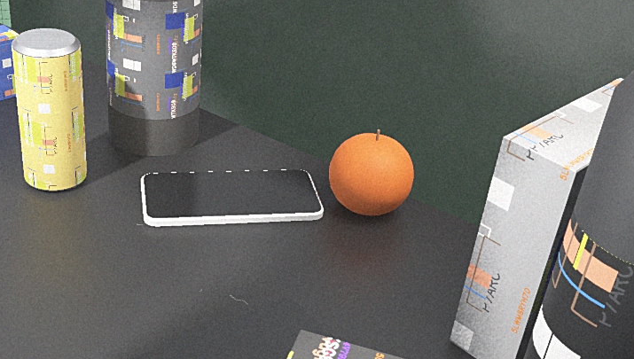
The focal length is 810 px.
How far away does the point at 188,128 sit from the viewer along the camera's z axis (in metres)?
0.786

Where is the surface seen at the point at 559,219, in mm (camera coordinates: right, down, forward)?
(150, 25, 500)

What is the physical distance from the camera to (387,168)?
691mm

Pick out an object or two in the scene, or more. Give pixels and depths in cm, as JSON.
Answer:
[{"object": "phone", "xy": [229, 198], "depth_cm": 71.8}, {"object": "can", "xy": [50, 108], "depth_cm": 66.3}]

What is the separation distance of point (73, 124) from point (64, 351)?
0.212 metres

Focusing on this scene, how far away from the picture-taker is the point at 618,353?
0.471 m

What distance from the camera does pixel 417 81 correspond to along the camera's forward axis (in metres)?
1.091

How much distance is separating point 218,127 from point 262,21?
1.298 ft

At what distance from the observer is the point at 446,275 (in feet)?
2.199

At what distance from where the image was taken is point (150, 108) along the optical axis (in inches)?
29.59

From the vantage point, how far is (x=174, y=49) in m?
0.728

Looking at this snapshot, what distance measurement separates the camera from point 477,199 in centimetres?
111.3

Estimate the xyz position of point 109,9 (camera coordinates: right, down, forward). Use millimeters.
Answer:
(-184, -151, 719)

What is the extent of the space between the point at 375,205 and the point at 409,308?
0.107 metres
